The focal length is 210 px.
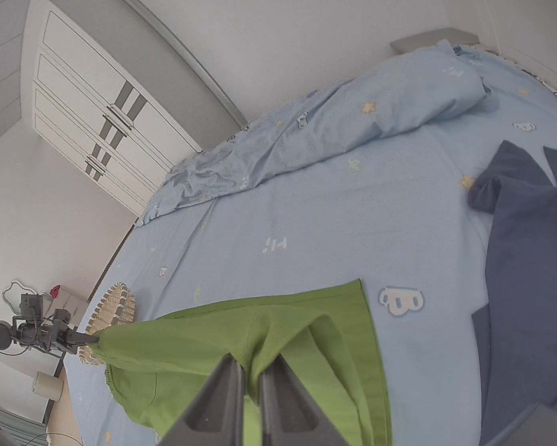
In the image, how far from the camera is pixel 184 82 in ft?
3.917

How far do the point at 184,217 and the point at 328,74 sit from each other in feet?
4.056

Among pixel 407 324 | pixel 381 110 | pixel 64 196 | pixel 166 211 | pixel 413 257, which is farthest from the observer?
pixel 64 196

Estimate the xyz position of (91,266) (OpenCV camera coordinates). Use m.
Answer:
(-2.815, 0.593, 2.298)

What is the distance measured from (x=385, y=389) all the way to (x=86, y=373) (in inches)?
35.53

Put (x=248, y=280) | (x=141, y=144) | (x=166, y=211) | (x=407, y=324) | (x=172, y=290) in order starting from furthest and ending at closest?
1. (x=141, y=144)
2. (x=166, y=211)
3. (x=172, y=290)
4. (x=248, y=280)
5. (x=407, y=324)

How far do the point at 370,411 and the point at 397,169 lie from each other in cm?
35.7

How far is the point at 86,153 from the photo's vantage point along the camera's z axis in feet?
4.701

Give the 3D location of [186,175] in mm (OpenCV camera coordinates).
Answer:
(-419, -225, 889)

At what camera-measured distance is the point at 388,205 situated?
30.9 cm

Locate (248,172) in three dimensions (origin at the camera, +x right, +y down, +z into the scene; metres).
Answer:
(-0.084, -0.146, 0.589)

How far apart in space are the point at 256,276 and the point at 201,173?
1.792 ft

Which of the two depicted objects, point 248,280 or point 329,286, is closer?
point 329,286

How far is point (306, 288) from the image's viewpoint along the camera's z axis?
290mm

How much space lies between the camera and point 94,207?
2.393m

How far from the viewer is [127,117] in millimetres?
1096

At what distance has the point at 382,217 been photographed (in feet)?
0.991

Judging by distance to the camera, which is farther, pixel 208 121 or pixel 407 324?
pixel 208 121

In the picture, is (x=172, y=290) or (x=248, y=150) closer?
(x=172, y=290)

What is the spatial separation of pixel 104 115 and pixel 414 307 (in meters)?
1.856

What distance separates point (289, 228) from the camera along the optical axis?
1.291 ft

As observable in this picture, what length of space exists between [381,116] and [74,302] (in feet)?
12.264

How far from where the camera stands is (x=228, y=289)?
36.6cm
